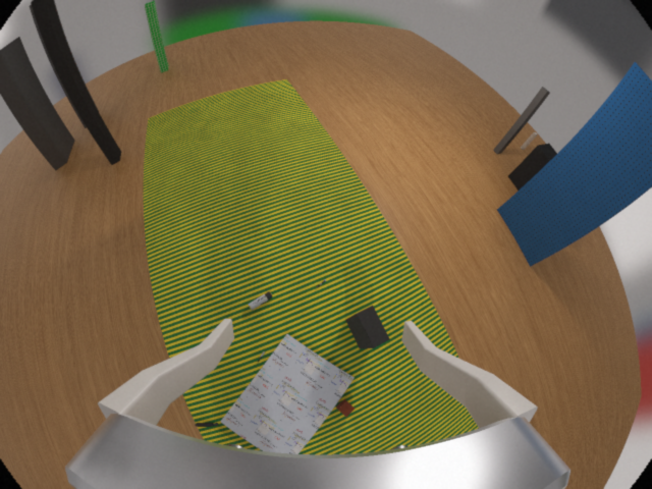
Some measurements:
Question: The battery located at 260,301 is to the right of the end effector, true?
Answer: No

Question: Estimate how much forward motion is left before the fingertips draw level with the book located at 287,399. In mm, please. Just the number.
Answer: 225

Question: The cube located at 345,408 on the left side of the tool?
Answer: No

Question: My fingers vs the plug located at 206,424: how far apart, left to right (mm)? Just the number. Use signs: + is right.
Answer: -222

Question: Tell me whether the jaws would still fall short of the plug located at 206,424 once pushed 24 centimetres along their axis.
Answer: No

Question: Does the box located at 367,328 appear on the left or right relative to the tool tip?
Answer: right

